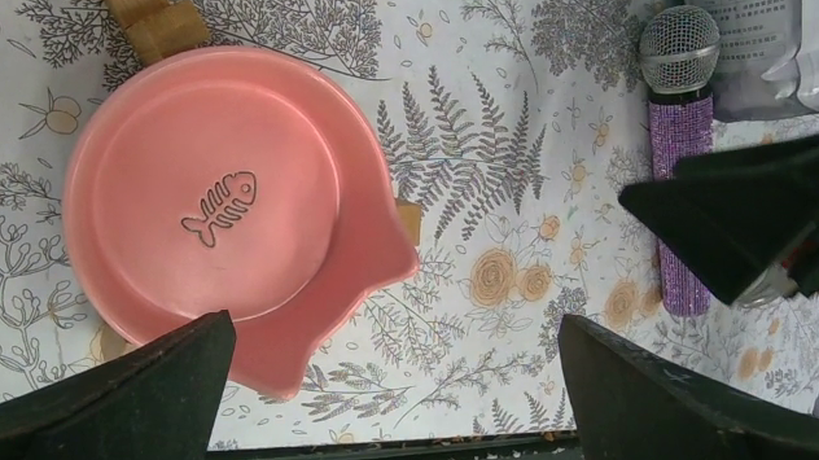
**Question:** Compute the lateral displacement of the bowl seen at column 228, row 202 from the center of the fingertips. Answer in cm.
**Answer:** left 7.2 cm

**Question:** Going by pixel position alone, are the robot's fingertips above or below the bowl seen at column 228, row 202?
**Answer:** below

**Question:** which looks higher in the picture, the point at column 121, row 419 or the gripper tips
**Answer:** the gripper tips

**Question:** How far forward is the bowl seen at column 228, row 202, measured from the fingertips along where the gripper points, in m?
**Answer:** about 0.088 m

